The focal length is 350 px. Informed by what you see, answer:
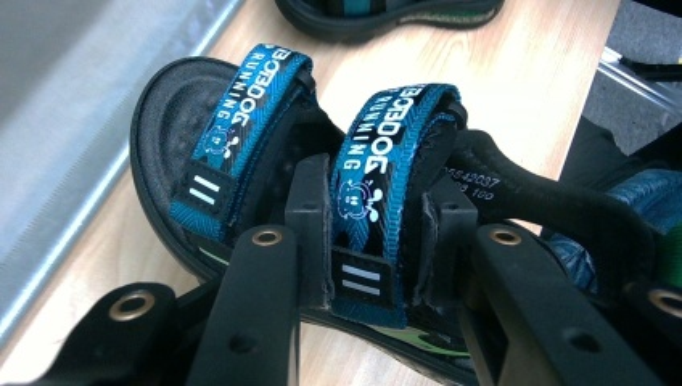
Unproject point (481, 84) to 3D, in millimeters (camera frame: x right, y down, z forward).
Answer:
(112, -87, 277)

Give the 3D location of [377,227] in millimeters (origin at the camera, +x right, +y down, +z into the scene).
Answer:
(9, 9, 87)

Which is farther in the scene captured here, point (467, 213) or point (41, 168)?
point (41, 168)

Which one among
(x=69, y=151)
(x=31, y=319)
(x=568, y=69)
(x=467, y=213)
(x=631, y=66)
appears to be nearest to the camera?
(x=467, y=213)

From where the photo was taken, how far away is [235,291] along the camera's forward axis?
61 millimetres

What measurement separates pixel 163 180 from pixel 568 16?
0.35m

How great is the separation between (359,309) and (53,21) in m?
0.29

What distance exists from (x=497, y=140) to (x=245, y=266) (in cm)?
24.9

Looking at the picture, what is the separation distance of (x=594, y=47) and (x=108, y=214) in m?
0.40

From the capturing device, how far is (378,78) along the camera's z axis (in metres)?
0.27

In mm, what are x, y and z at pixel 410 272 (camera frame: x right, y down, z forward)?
(18, 21, 91)

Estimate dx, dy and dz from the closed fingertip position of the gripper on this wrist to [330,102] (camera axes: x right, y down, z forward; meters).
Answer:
(-0.012, -0.062, 0.147)

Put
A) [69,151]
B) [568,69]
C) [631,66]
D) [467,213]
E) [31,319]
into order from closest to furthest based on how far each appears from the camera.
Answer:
1. [467,213]
2. [31,319]
3. [69,151]
4. [568,69]
5. [631,66]

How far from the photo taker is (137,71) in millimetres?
238

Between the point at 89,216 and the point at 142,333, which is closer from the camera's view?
the point at 142,333

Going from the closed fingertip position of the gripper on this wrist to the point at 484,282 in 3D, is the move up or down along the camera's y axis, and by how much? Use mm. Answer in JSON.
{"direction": "down", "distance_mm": 22}

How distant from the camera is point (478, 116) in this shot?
0.884 ft

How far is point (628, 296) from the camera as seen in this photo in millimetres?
63

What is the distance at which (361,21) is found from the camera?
245 millimetres

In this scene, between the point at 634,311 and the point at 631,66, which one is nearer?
the point at 634,311

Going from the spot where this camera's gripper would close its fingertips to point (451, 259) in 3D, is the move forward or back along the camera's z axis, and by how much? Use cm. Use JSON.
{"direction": "back", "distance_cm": 2.3}

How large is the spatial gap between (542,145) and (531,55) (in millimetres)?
80

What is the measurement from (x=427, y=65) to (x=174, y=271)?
234mm

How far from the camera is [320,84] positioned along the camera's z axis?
0.842ft

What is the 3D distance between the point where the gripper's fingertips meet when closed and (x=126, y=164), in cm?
18.5

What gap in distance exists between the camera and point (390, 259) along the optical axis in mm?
85

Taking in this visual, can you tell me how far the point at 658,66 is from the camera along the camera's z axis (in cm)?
104.2
